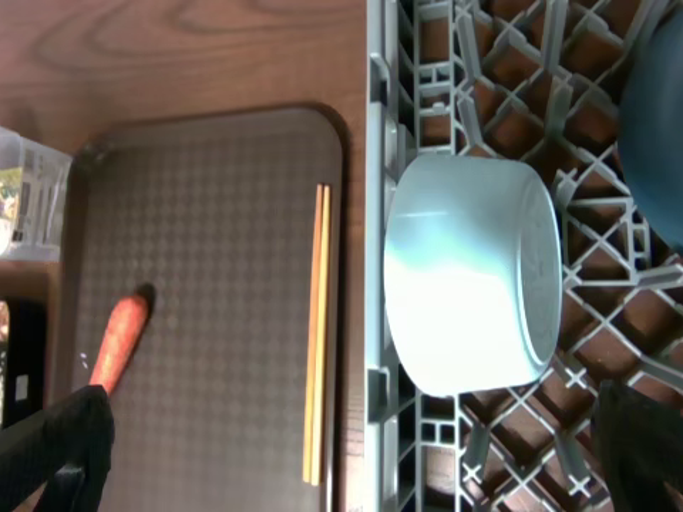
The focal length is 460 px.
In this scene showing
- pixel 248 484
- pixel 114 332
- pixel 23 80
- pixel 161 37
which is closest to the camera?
pixel 248 484

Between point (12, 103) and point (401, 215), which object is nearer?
point (401, 215)

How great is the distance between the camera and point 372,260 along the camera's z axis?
0.269 metres

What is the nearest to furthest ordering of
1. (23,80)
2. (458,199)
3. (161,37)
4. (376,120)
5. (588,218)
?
(458,199)
(376,120)
(588,218)
(161,37)
(23,80)

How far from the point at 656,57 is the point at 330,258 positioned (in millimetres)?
248

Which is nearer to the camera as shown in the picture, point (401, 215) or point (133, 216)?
point (401, 215)

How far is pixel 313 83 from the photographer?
406mm

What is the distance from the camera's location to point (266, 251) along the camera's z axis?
0.403 m

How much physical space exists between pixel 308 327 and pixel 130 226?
0.704ft

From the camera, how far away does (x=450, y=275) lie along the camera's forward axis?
174 mm

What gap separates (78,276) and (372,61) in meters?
0.371

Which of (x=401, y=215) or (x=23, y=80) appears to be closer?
(x=401, y=215)

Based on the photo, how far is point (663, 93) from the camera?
0.227 metres

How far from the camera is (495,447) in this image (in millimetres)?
315

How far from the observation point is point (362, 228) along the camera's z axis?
0.374 m

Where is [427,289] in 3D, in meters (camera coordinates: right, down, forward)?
(0.033, 0.013, 0.177)

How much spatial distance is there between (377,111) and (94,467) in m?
0.238

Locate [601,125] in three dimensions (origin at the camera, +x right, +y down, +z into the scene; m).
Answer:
(0.183, -0.092, 0.317)

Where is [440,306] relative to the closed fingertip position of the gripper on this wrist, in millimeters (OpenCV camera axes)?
(35, -15, 83)

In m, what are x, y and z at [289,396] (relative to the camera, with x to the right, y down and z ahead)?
(-0.042, 0.115, 0.382)

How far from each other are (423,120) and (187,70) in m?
0.250

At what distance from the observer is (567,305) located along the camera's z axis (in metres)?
0.315

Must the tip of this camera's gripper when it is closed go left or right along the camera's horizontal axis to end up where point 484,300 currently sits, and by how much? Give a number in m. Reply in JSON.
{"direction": "right", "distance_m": 0.051}

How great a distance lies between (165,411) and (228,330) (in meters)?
0.098

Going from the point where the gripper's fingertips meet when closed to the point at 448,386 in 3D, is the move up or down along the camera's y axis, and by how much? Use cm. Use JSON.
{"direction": "down", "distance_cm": 2.2}

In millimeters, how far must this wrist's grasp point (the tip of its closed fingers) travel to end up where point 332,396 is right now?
278

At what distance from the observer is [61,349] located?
0.474 m
